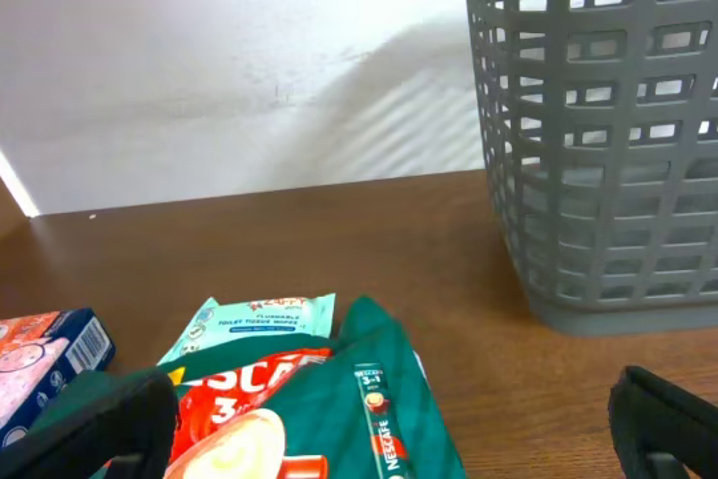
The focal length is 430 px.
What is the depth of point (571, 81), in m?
0.209
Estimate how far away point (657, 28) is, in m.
0.190
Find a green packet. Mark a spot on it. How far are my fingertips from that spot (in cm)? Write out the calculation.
Where the fingertips would meet: pixel (398, 393), depth ≈ 9.5 cm
Green packet: pixel (222, 323), depth ≈ 32.6 cm
Forward = object depth − fingertip depth = 32.6 − 9.5 = 23.1 cm
Right of the fingertips ≈ -13.6 cm
Down from the fingertips ≈ 3.0 cm
Distance = √(forward² + right² + down²) = √(23.1² + (-13.6)² + 3.0²) = 27.0 cm
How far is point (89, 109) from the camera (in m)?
0.566
